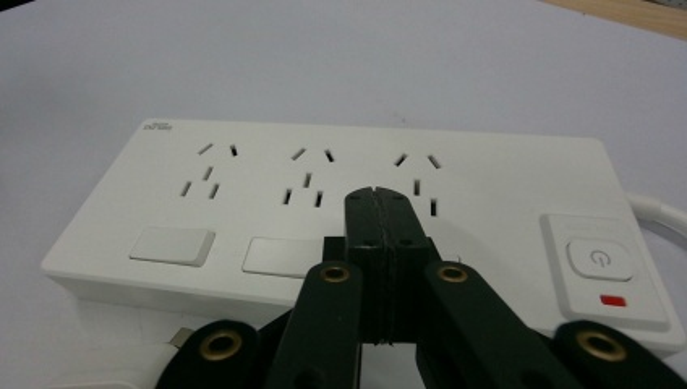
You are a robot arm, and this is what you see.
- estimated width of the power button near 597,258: 1.8 cm
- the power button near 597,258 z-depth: 11.1 cm
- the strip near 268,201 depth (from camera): 13.8 cm
